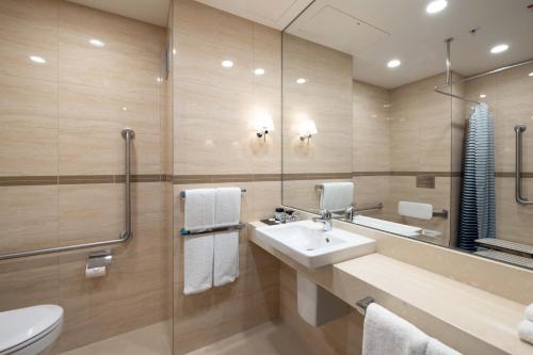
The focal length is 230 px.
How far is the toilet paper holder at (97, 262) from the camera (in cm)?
165.2
